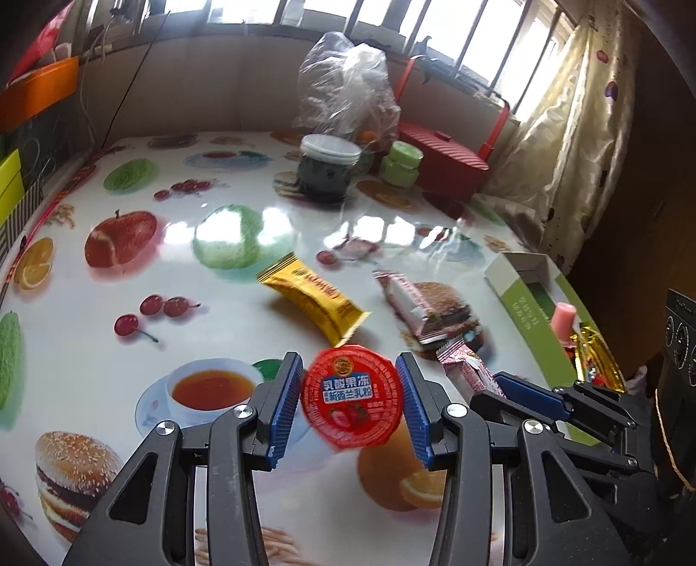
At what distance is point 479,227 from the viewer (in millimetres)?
383

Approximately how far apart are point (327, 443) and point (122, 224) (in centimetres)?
26.8

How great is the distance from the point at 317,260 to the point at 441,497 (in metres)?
0.21

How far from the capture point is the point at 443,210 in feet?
1.24

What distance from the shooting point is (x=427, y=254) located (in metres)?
0.28

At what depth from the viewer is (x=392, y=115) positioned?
34.6 centimetres

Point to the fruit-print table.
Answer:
[131,305]

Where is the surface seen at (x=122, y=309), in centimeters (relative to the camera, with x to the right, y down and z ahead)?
(-16.3, 1.2, 14.4)

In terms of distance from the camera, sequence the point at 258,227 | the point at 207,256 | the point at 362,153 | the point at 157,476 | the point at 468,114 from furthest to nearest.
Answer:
1. the point at 468,114
2. the point at 362,153
3. the point at 258,227
4. the point at 207,256
5. the point at 157,476

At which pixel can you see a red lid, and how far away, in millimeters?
[351, 402], 103 millimeters

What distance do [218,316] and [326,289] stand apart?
0.08 meters

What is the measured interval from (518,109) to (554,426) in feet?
2.92

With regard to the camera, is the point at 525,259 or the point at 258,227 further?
the point at 525,259

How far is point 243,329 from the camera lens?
0.17m

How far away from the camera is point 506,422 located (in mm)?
107

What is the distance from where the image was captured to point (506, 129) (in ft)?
1.92

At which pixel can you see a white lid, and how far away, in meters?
(330, 146), 0.272 meters

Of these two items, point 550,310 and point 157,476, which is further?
point 550,310

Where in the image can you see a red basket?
(444, 159)

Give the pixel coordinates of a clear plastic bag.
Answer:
(348, 92)

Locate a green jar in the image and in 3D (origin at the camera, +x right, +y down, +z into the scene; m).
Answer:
(403, 163), at (0.082, -0.184, 0.346)

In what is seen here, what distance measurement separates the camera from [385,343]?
0.632ft

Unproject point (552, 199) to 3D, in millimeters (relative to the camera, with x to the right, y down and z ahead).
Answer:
(562, -254, 534)
